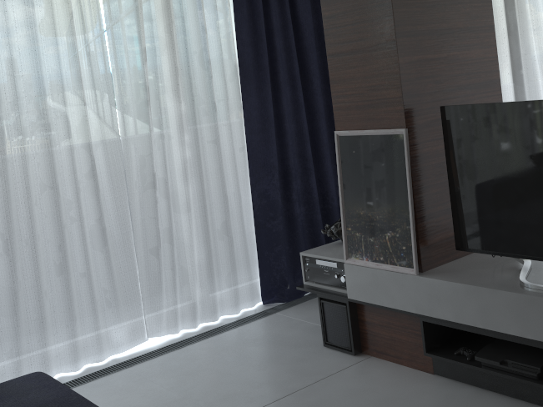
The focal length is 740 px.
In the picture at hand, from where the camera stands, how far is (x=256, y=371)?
4.02m

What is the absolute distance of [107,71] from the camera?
433cm

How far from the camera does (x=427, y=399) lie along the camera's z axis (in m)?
3.44

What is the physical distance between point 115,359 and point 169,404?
85 cm

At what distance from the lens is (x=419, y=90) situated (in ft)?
11.6

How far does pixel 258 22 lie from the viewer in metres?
4.94

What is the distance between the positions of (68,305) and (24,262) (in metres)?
0.35

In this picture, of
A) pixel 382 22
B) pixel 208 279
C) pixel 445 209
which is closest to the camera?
pixel 382 22

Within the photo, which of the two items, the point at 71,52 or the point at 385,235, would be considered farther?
the point at 71,52

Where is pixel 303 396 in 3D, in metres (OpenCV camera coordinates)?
(0.15, 0.91, 3.64)

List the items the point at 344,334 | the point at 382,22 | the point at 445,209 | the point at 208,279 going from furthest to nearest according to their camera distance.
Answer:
the point at 208,279, the point at 344,334, the point at 445,209, the point at 382,22

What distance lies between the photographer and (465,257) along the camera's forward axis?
378cm

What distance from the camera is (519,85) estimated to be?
4650 millimetres

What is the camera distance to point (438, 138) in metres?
3.63

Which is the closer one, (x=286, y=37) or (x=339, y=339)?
(x=339, y=339)

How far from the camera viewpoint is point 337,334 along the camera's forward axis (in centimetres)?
412

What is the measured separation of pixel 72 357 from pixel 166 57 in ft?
6.06

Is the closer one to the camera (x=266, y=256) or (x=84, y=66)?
(x=84, y=66)

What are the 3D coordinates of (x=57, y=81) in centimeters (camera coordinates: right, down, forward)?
(-121, -69, 416)

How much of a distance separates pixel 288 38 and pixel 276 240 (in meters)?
1.41

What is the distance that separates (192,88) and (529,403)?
2.67 m

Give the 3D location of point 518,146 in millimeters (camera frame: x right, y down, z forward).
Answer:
(1080, -249, 3196)

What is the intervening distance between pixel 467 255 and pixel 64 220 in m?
2.23
